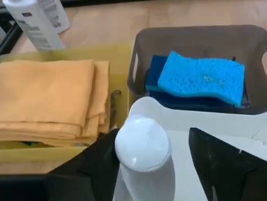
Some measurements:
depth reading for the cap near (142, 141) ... 9 cm
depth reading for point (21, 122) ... 23 cm
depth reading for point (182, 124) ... 25 cm
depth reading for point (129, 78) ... 24 cm
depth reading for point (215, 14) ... 42 cm
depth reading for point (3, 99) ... 25 cm
